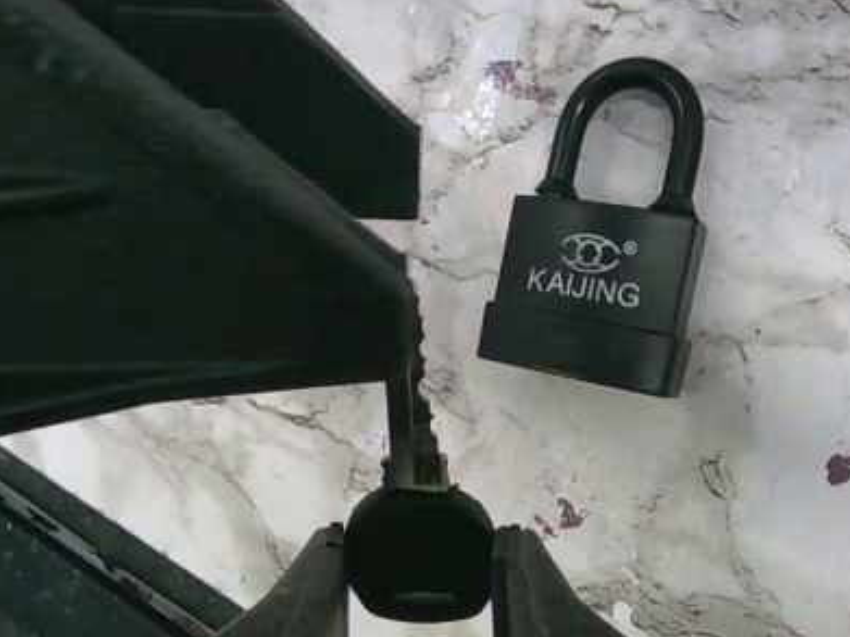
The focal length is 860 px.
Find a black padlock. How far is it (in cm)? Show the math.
Pixel: (598, 277)
Edge pixels: (577, 377), (648, 58)
Span in the image = sqrt((648 - 577)^2 + (377 - 58)^2) = 327 px
Actual span: about 8.8 cm
Distance = focal length * actual span / span in the image = 860 * 8.8 / 327 = 23.1 cm
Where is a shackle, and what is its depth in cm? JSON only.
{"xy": [635, 72], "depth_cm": 22.9}
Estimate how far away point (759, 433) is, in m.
0.236
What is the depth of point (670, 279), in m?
0.220
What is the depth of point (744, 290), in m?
0.234
